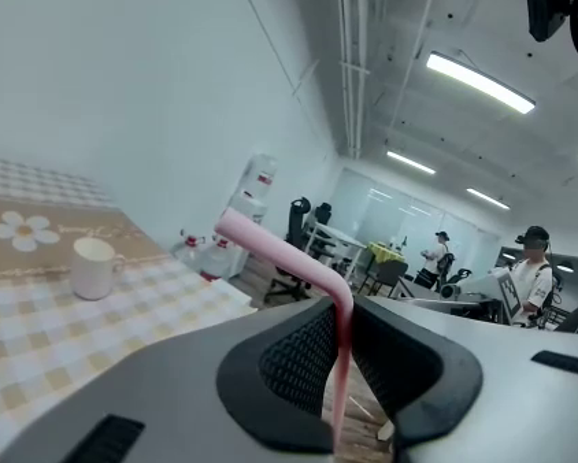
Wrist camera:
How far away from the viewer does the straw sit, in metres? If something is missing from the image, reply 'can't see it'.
0.08 m
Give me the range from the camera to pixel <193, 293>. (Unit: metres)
0.55 m
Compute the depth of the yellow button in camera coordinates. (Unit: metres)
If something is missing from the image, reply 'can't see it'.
can't see it
